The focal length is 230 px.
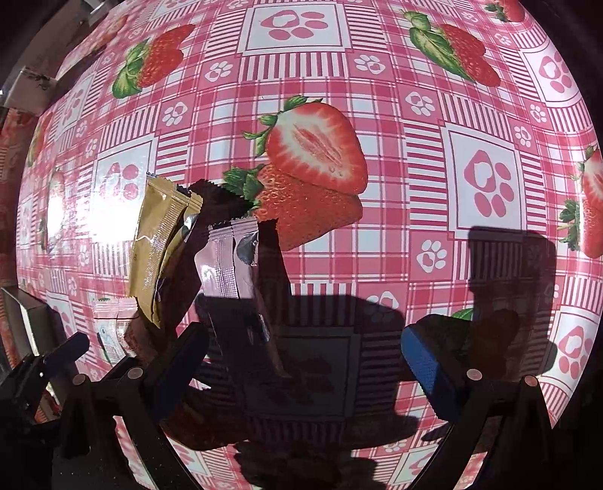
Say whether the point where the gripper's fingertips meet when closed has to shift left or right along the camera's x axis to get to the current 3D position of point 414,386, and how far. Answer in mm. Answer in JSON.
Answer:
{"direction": "right", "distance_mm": 96}

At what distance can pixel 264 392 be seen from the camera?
0.170 m

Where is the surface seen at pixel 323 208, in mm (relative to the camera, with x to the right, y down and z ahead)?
(13, -32, 154)

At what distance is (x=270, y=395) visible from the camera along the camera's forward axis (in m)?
0.171

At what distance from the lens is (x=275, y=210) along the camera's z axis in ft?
0.511

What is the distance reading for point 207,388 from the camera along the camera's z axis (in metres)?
0.174

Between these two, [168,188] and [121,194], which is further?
[121,194]

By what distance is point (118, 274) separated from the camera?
0.168 m

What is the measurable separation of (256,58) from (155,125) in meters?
0.106

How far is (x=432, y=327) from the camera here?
15.7cm

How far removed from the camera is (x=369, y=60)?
140 mm

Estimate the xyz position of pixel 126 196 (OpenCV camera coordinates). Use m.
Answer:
(-0.160, -0.054, 0.160)

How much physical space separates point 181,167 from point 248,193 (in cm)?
6.2

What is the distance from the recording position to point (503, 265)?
149mm

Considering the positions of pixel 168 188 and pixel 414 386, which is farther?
pixel 414 386

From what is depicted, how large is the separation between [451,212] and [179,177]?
210mm

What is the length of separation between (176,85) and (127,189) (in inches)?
4.20

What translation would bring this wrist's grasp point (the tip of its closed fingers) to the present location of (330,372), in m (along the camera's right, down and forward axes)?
(0.020, 0.055, 0.037)

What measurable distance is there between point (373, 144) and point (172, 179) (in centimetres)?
15.5

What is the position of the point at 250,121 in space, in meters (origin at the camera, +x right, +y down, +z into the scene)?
(-0.040, -0.100, 0.149)

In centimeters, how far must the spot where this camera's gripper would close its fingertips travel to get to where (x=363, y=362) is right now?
7.4

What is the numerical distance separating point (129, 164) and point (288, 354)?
0.714 feet

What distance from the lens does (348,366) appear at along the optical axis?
0.165 meters

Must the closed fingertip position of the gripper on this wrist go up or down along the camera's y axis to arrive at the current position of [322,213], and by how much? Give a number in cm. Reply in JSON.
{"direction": "up", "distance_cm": 6.5}
